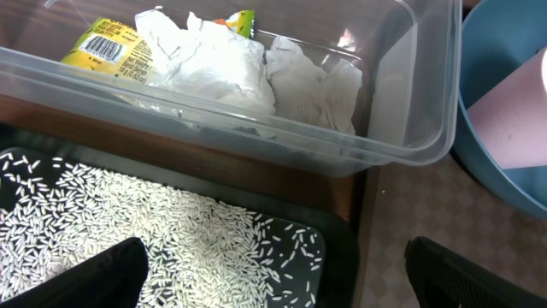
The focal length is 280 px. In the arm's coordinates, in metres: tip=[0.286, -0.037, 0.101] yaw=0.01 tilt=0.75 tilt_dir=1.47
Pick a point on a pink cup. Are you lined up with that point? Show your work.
Pink cup: at (508, 114)
Going straight down, the gripper lands at: (257, 244)
Gap right in the image ≈ 0.155 m
Gap up in the image ≈ 0.081 m
Image right, in the arm's axes = (cos(yaw), sin(yaw)) = (cos(0.01), sin(0.01)) = (1.000, 0.010)
Image up, in the arm's axes = (-sin(yaw), cos(yaw)) = (-0.010, 1.000)
Move = gap right × image right + gap up × image up = 0.155 × (1.000, 0.010) + 0.081 × (-0.010, 1.000) = (0.154, 0.083) m
Goal = tip + move = (0.286, -0.037) + (0.154, 0.083) = (0.440, 0.046) m
Distance to move = √(0.154² + 0.083²) = 0.175 m
Lined up (within 0.02 m)? 0.175 ≥ 0.02, so no
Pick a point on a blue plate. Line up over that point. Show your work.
Blue plate: at (504, 32)
Going straight down, the gripper lands at: (257, 244)
Gap right in the image ≈ 0.220 m
Gap up in the image ≈ 0.186 m
Image right, in the arm's axes = (cos(yaw), sin(yaw)) = (cos(0.01), sin(0.01)) = (1.000, 0.010)
Image up, in the arm's axes = (-sin(yaw), cos(yaw)) = (-0.010, 1.000)
Move = gap right × image right + gap up × image up = 0.220 × (1.000, 0.010) + 0.186 × (-0.010, 1.000) = (0.218, 0.188) m
Goal = tip + move = (0.286, -0.037) + (0.218, 0.188) = (0.504, 0.151) m
Distance to move = √(0.218² + 0.188²) = 0.288 m
Lined up before the move (within 0.02 m)? 0.288 ≥ 0.02, so no
